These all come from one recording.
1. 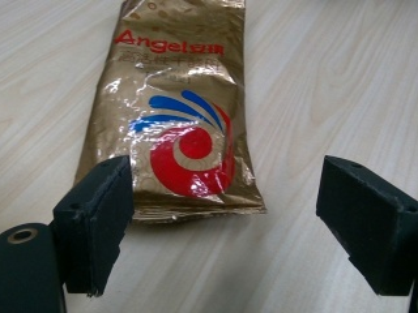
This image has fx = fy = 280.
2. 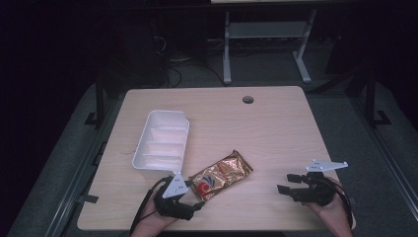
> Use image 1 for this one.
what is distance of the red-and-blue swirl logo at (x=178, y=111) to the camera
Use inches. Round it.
6 inches.
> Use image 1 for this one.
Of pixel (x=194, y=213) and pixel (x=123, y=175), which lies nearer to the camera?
Pixel (x=123, y=175).
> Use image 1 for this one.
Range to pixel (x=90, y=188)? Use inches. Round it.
3 inches.
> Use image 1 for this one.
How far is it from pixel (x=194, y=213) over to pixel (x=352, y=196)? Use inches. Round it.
3 inches.
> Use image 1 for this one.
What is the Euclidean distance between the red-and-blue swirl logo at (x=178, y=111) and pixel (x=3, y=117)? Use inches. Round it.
5 inches.
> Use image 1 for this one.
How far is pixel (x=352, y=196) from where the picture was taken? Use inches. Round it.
3 inches.
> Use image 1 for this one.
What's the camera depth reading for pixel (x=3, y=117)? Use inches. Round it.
7 inches.
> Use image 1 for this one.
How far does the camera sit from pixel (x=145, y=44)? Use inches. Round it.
7 inches.
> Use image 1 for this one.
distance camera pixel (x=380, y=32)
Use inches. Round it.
9 inches.
